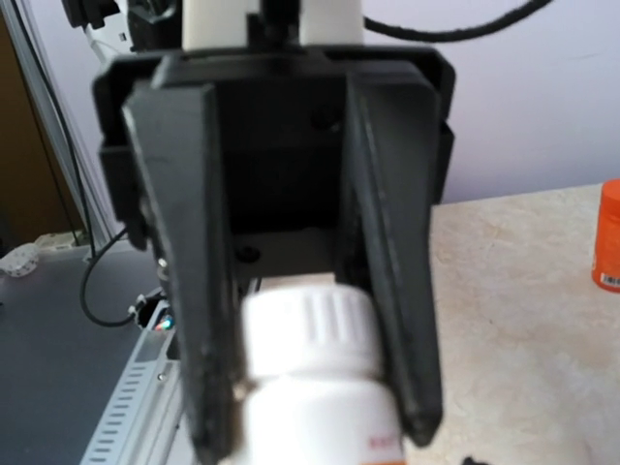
Q1. Longest side of the white cap at <302, 329> — how long (cm)? Digits only.
A1. 2.4

Q2. Distance, the white bottle at <317, 407> to the white cap at <302, 329> (cm)? Digits only.
A2. 1.3

